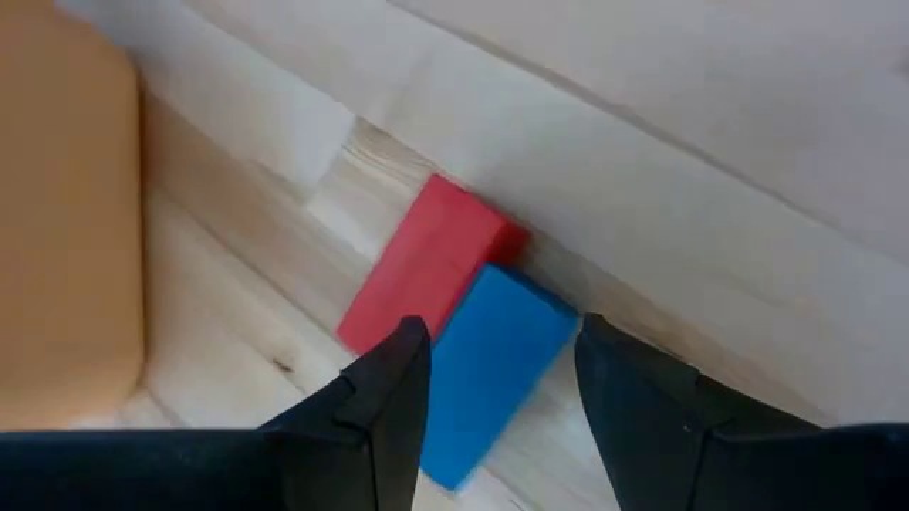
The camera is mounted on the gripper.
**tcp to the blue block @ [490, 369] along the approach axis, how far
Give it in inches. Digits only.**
0.5

